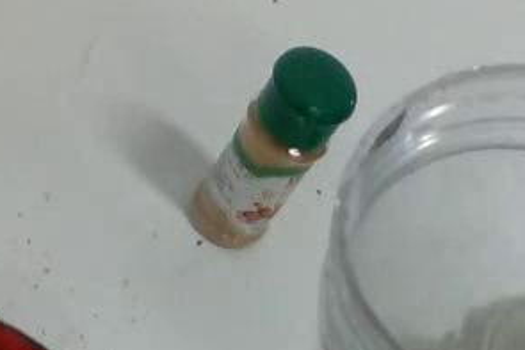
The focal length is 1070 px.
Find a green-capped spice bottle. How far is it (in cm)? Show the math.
Location: (306, 98)
Opposite edges: (239, 128), (305, 169)
Apparent span = sqrt((305 - 239)**2 + (169 - 128)**2) = 78 px
Real span ~ 3.2 cm
Depth = focal length * real span / apparent span = 1070 * 3.2 / 78 = 43.9 cm
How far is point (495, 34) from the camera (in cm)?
65.8
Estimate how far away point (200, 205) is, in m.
0.483
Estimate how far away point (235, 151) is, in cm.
45.1
